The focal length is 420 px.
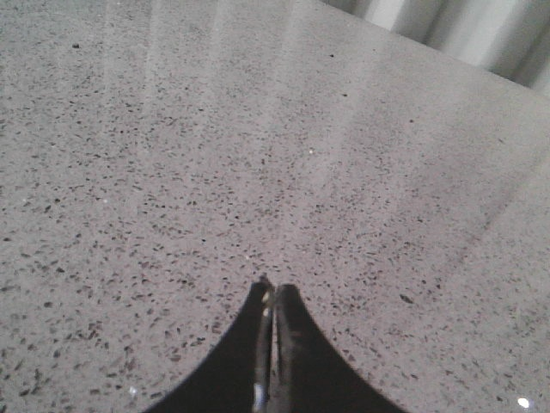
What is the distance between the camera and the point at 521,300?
21.1 centimetres

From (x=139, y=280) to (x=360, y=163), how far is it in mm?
163

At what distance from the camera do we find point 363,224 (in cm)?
22.1

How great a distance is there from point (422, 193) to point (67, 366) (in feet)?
0.70

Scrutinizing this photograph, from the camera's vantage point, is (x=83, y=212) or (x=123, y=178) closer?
(x=83, y=212)

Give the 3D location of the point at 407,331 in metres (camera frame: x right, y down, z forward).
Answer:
(0.053, 0.055, 0.174)

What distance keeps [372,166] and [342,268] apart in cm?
10.1

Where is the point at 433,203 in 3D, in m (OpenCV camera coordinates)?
(0.095, 0.004, 0.258)

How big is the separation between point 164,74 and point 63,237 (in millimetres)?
160

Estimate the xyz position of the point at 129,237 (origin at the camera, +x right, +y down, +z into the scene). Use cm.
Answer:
(-6.0, 1.6, 16.9)

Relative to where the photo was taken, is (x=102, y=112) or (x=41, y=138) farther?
(x=102, y=112)

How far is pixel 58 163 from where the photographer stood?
0.626ft

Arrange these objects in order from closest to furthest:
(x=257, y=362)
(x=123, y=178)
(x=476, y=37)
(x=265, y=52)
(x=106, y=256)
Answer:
(x=257, y=362) → (x=106, y=256) → (x=123, y=178) → (x=265, y=52) → (x=476, y=37)

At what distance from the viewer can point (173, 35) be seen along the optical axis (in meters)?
0.34

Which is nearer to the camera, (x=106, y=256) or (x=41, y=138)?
(x=106, y=256)

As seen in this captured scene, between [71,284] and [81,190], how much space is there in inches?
1.97

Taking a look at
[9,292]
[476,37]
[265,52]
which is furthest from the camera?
[476,37]

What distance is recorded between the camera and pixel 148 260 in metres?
0.16

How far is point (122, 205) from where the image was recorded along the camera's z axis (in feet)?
0.60

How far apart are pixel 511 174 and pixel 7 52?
1.162 feet

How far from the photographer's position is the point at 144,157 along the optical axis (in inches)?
8.31

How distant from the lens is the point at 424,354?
16.7 cm

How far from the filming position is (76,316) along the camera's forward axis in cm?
13.8
